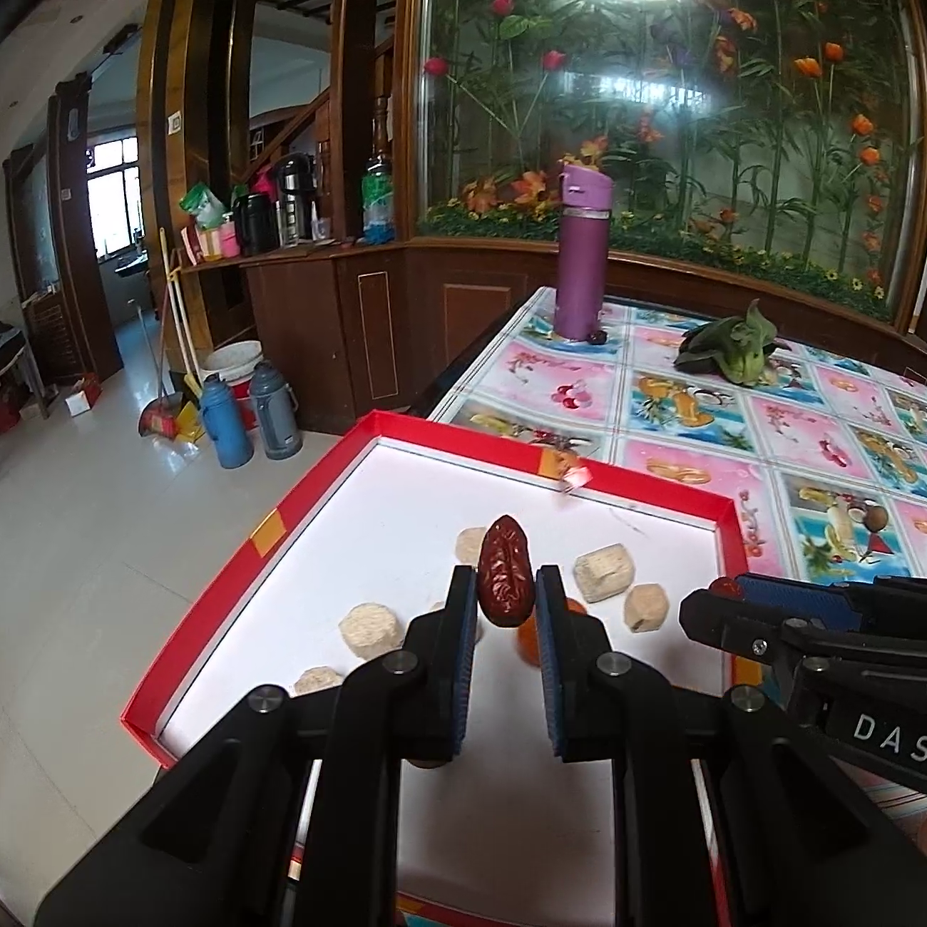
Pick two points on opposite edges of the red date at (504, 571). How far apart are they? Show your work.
Real size ≈ 1.4 cm
Edge pixels: (477, 571), (532, 571)
Size in pixels = 532 − 477 = 55 px
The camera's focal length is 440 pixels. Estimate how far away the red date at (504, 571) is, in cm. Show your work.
Distance = focal length × real size / size in pixels = 440 × 1.4 / 55 = 11.2 cm
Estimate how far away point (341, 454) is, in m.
0.265
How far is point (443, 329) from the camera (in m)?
1.407
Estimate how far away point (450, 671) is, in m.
0.077
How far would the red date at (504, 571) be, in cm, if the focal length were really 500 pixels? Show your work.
Distance = focal length × real size / size in pixels = 500 × 1.4 / 55 = 12.7 cm
